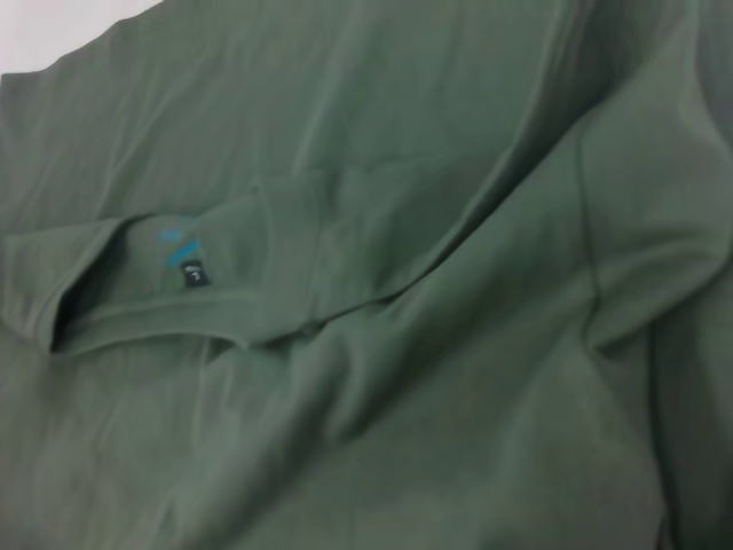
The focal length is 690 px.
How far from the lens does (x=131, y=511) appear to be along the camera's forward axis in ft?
0.989

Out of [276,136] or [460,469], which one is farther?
[276,136]

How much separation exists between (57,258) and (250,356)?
0.189 m

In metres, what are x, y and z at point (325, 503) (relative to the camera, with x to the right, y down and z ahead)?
(-0.017, 0.082, 0.250)

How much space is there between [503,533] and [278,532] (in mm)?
87

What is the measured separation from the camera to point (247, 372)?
0.299 metres

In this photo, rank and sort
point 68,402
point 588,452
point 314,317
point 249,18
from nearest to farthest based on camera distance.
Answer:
1. point 588,452
2. point 314,317
3. point 68,402
4. point 249,18

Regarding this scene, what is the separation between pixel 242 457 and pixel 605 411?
0.477 feet

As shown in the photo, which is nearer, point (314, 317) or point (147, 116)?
point (314, 317)

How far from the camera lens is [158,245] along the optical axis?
1.190 ft

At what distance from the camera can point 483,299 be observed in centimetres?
23.2

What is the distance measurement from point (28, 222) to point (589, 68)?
378mm

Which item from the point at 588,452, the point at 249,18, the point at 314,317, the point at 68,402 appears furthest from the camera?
the point at 249,18

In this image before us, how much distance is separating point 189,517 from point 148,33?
33.7 centimetres

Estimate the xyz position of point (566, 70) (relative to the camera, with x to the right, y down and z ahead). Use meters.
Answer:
(0.062, -0.066, 0.223)

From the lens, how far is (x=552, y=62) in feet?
0.726

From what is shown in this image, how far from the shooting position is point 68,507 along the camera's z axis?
327 millimetres

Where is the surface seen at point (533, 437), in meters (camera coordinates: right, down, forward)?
(0.050, 0.051, 0.220)

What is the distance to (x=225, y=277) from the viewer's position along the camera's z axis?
326mm

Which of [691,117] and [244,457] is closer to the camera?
[691,117]

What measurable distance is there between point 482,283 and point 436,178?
0.063 meters

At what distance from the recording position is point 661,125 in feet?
0.699

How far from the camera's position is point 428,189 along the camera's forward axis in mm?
274
